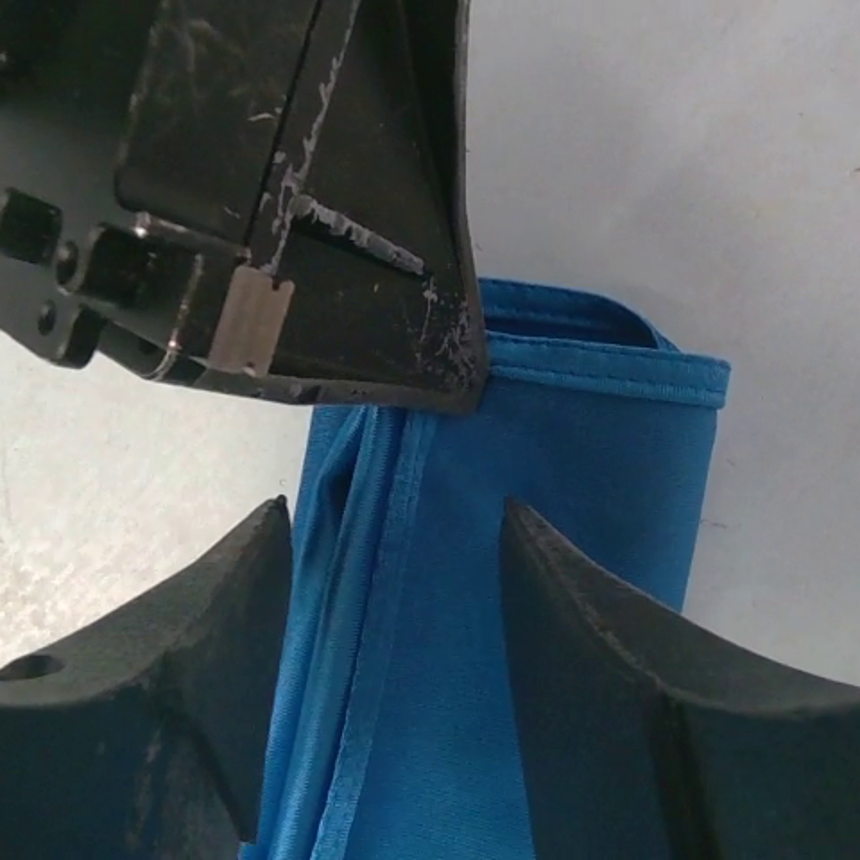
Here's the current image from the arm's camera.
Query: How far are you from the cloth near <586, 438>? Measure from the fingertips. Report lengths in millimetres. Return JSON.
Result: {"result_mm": 42}
